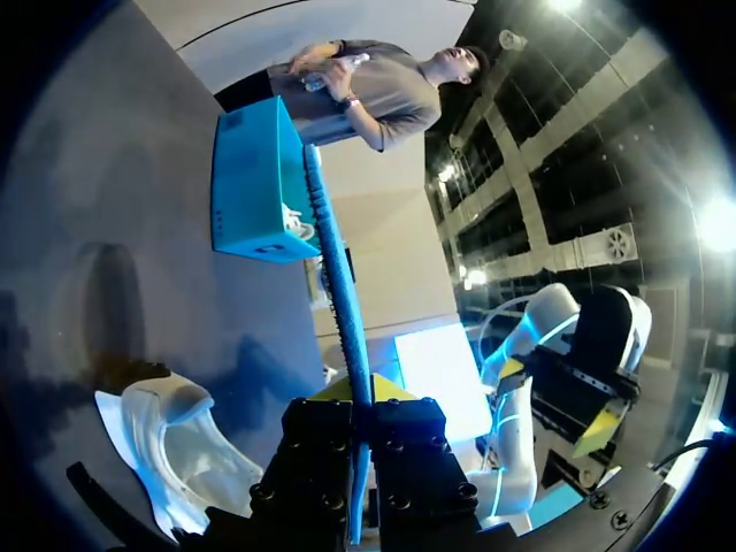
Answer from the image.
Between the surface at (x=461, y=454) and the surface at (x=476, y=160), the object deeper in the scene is the surface at (x=476, y=160).
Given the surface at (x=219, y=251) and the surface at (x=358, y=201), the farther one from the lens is the surface at (x=358, y=201).
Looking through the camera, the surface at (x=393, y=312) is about 2.40 m away.
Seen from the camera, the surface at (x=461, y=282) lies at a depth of 5.91 m.
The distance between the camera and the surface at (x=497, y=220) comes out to 4.55 m.
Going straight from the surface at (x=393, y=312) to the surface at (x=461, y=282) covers 4.14 m.
